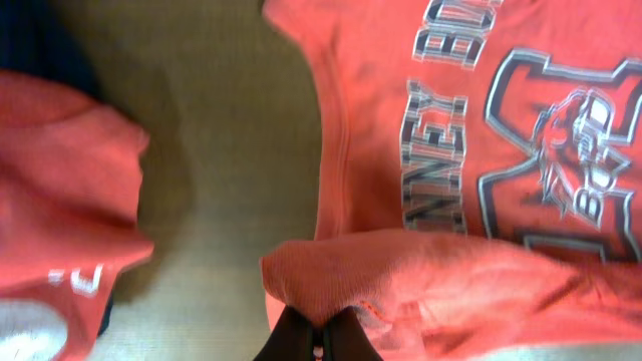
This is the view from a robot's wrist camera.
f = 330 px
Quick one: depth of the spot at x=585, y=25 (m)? 0.218
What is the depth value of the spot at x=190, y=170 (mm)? 228
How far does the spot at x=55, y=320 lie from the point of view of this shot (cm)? 17.3
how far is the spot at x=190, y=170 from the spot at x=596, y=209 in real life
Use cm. 29.0
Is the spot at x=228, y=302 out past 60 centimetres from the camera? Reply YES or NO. NO
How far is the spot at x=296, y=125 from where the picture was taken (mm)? 225
